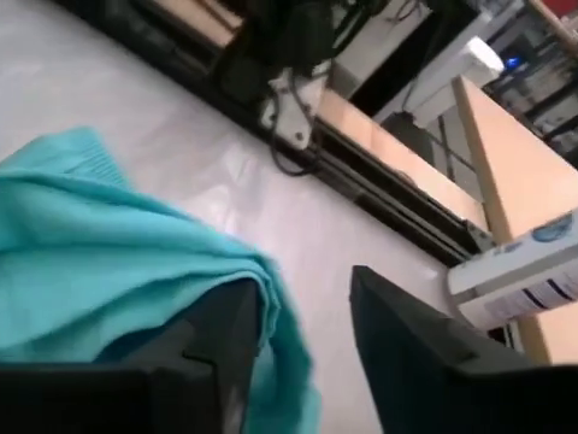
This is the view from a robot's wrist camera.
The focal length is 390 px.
What depth would a depth sensor at the camera report for pixel (124, 52)? Tell me briefly.
Estimated at 0.353 meters.
Estimate the distance from the camera to pixel (556, 213). Tell me briefly.
Approximately 0.751 meters.
Okay, pixel (477, 60) versus pixel (311, 210): which one's closer to the camera? Tell me briefly.
Pixel (311, 210) is in front.
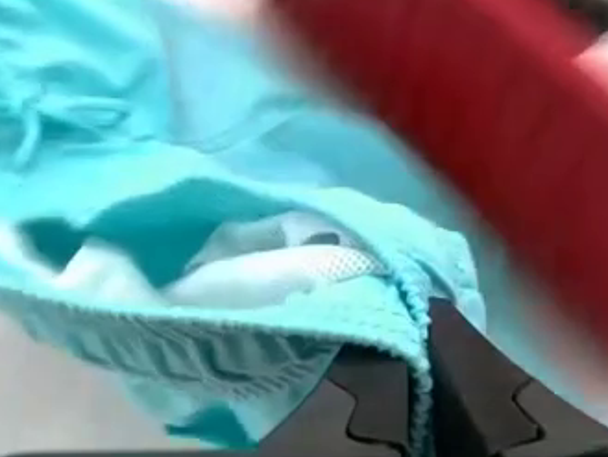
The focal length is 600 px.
What depth would a depth sensor at the camera report for pixel (590, 383)? Tell me briefly.
Estimated at 0.443 meters.
Estimate the distance from the camera to pixel (595, 180). Tell me briefly.
Approximately 0.350 meters.
Okay, pixel (422, 102) versus pixel (135, 426): which one's closer to the camera? Tell me briefly.
Pixel (135, 426) is in front.
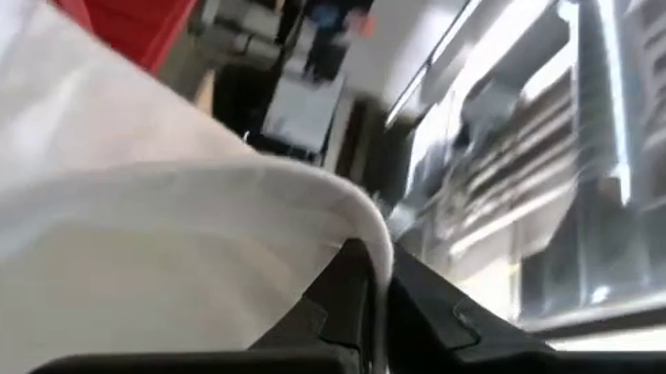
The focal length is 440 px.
What depth would a depth sensor at the camera report for pixel (156, 232)? Tell me briefly.
Estimated at 0.139 meters.
Estimate the distance from the camera to pixel (403, 304). Tell me briefly.
Approximately 0.077 meters.
Okay, pixel (232, 316) versus pixel (243, 367): which one's closer to the camera? Tell me briefly.
Pixel (243, 367) is in front.
